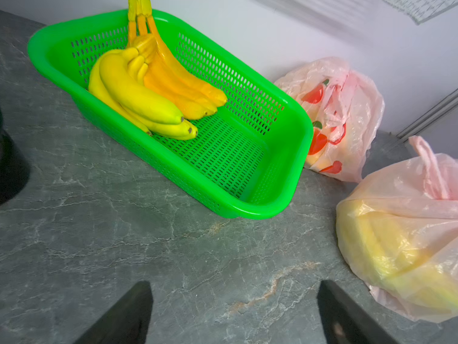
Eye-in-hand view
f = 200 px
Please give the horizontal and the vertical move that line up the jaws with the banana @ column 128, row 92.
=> left by 12.8 cm and up by 6.2 cm
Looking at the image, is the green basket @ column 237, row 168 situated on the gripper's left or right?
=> right
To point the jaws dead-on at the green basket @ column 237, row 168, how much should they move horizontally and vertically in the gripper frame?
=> right by 1.3 cm and down by 6.7 cm
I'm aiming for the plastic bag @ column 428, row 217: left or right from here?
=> right
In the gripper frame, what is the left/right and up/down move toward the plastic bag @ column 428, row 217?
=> right by 29.3 cm and down by 9.7 cm
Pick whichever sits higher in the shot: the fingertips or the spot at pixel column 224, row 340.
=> the fingertips
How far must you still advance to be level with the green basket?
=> 28.0 cm
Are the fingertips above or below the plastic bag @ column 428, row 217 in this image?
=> below
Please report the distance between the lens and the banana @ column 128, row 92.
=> 25.4 cm
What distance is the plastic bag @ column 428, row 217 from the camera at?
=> 30.1 cm
